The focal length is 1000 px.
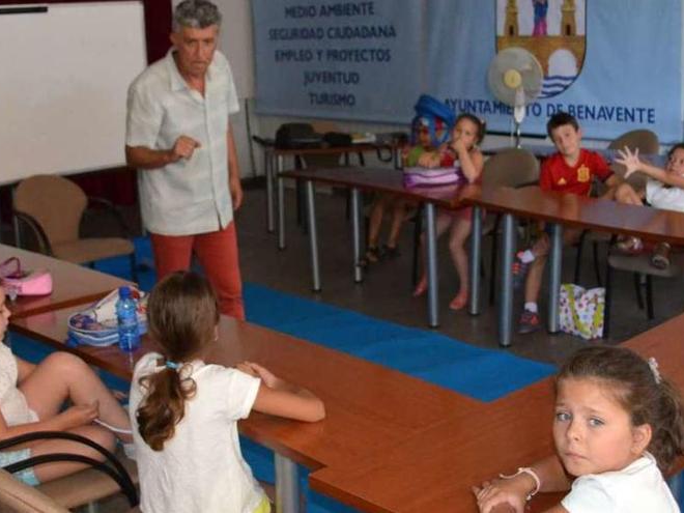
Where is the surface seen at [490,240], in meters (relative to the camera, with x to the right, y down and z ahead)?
(1.02, -0.11, 6.87)

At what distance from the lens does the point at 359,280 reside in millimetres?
6133

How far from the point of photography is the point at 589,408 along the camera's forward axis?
171 cm

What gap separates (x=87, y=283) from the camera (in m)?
3.54

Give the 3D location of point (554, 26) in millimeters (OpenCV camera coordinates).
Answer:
(1487, -1607, 6964)

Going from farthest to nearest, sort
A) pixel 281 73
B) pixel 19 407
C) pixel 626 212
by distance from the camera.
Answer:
pixel 281 73
pixel 626 212
pixel 19 407

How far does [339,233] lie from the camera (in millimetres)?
7485

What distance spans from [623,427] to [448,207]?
11.9 ft

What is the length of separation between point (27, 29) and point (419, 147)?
288 centimetres

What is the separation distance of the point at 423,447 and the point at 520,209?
2.69 meters

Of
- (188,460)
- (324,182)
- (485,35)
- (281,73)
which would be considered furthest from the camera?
(281,73)

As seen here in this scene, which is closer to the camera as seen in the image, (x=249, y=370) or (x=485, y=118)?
(x=249, y=370)

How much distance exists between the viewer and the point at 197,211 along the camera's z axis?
3.99 meters

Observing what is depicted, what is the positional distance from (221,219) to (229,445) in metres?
1.99

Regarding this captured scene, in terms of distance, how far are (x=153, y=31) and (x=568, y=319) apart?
5317 millimetres

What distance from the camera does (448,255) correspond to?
666 cm

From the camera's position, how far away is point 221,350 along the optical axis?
109 inches

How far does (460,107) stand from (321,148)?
1213 mm

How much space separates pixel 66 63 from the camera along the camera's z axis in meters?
7.04

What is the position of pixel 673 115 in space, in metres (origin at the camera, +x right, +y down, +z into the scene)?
(2.13, -0.91, 6.39)

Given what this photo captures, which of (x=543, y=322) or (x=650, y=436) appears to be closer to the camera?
(x=650, y=436)

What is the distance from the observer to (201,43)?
11.9 feet

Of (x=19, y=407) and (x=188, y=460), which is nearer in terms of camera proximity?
(x=188, y=460)
